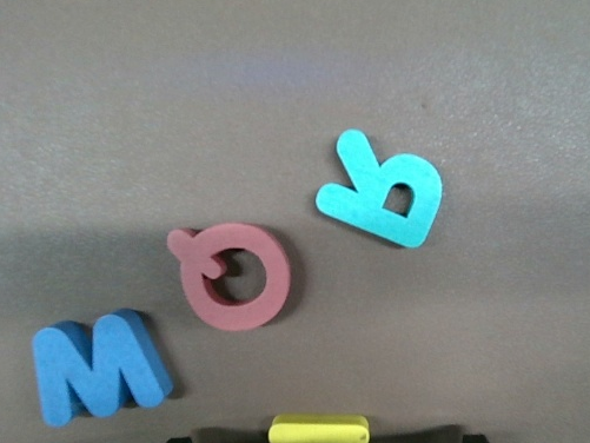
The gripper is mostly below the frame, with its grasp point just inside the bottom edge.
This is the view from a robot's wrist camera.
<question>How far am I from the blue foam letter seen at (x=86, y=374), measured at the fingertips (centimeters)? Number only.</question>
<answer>8.3</answer>
